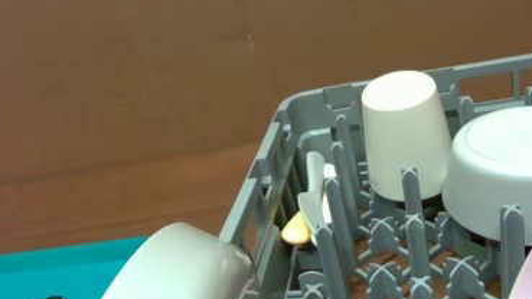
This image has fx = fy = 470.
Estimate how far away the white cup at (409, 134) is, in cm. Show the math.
Actual size: about 6.3 cm
Opposite edges: (366, 139), (449, 130)
Apparent size = sqrt((449 - 366)^2 + (139 - 130)^2) = 83 px
Depth = focal length * actual size / apparent size = 470 * 6.3 / 83 = 35.7 cm
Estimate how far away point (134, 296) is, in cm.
9.5
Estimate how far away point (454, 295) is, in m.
0.301
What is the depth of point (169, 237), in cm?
11.8
